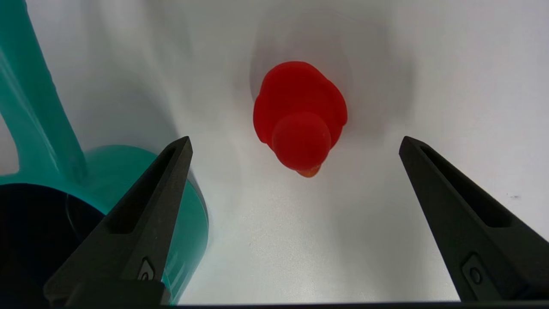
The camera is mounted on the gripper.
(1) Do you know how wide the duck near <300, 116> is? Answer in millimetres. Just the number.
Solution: 45
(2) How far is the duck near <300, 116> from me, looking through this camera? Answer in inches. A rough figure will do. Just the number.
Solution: 5
